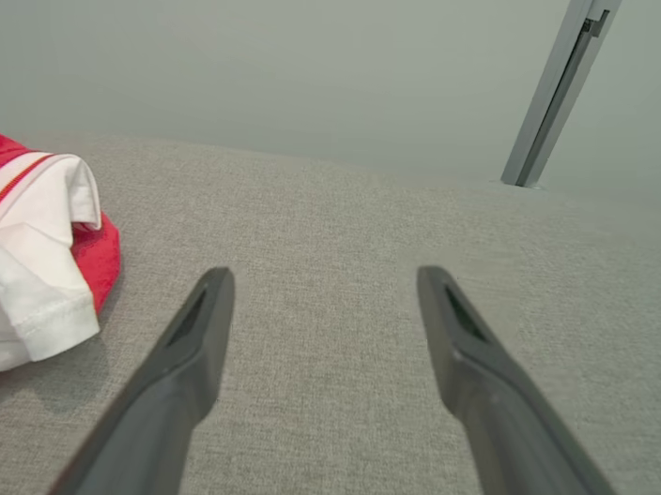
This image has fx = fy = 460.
- distance camera point (x=306, y=478)
- The camera is 0.175 meters from point (x=306, y=478).
- Tell me which of point (x=652, y=457) and point (x=447, y=70) sits nearer to the lens.
- Point (x=652, y=457) is in front.
- depth of point (x=194, y=1)
- Roughly 0.591 meters from the viewpoint.
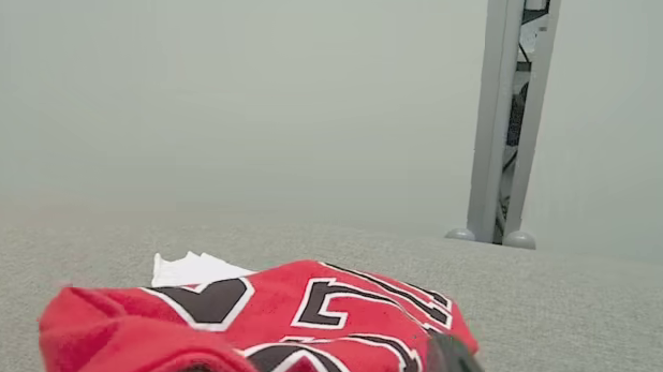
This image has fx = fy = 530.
- distance camera point (x=585, y=47)
- The camera is 0.587 meters from point (x=585, y=47).
- Tell me which of point (x=9, y=220) and point (x=299, y=100) sits nearer to the lens.
- Point (x=9, y=220) is in front.
- depth of point (x=415, y=256)
- Roughly 0.374 meters from the viewpoint.
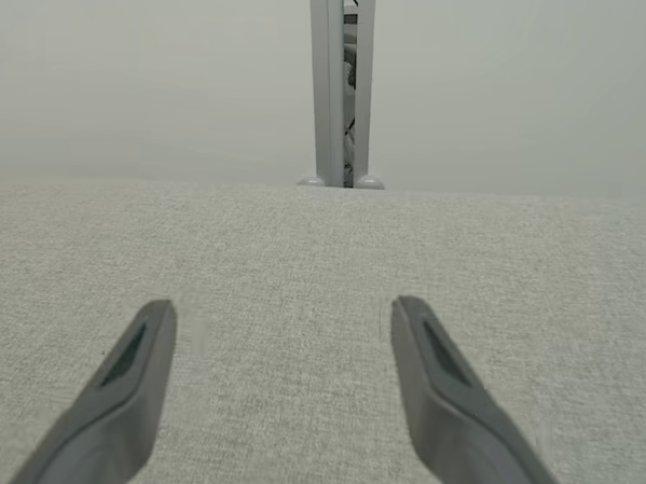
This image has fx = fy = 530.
- distance camera point (x=65, y=130)
- The camera is 0.685 meters from point (x=65, y=130).
- Tell me which of point (x=44, y=272) and point (x=616, y=111) sits nearer to the lens.
- Point (x=44, y=272) is in front.
- depth of point (x=244, y=354)
- Roughly 0.222 meters from the viewpoint.
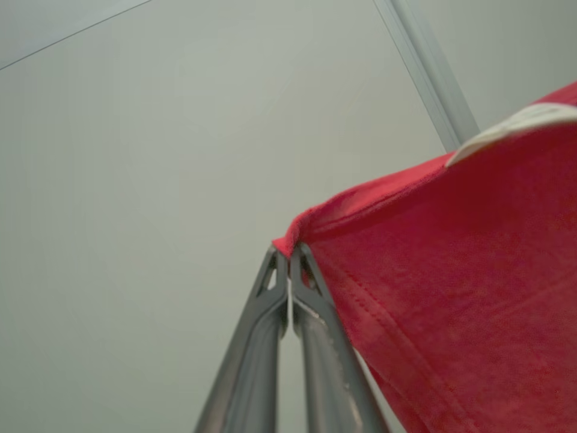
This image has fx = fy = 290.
- distance camera point (x=269, y=171)
- The camera is 0.440 meters from point (x=269, y=171).
- depth of point (x=379, y=88)
- Roughly 0.447 meters from the viewpoint.
